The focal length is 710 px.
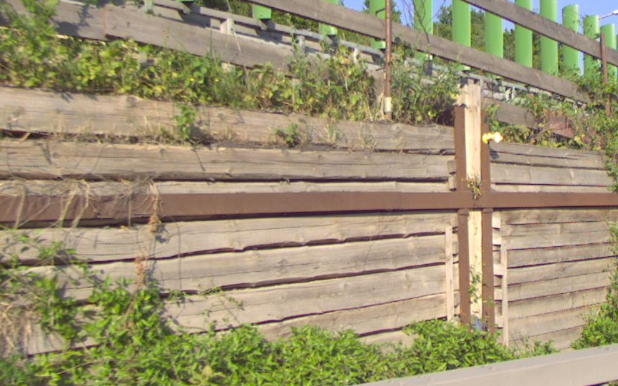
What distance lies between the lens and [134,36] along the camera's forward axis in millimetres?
3587

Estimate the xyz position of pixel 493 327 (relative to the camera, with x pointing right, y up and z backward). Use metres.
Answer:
(1.25, -0.87, -4.65)

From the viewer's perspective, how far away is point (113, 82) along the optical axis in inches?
136

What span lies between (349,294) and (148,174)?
131 cm

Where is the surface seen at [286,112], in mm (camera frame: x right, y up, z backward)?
(-110, 410, -3859)

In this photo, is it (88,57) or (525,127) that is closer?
(88,57)

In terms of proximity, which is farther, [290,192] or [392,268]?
[392,268]

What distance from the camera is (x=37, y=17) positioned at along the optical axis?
3016 mm

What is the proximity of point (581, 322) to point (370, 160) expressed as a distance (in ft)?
8.33

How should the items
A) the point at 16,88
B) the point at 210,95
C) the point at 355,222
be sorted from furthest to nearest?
the point at 355,222, the point at 210,95, the point at 16,88

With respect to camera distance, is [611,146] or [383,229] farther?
[611,146]

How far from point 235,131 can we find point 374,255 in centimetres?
110

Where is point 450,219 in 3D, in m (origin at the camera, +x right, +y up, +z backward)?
(0.93, -0.17, -4.59)

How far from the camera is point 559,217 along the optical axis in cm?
529

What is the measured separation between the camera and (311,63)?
4094 mm

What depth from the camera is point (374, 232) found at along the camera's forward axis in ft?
13.6

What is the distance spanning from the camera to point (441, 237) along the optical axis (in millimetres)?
4512

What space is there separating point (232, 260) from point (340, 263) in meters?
0.68

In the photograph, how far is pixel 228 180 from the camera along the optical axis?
3.60 m

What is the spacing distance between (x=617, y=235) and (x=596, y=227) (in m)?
0.33

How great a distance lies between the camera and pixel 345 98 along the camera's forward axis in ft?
14.1

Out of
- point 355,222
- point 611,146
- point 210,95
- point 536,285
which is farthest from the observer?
point 611,146

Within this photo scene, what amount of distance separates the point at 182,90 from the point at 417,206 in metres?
1.60
